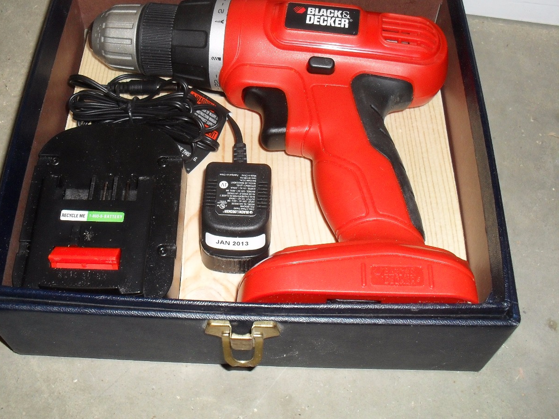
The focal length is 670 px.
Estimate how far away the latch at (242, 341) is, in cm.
31.6
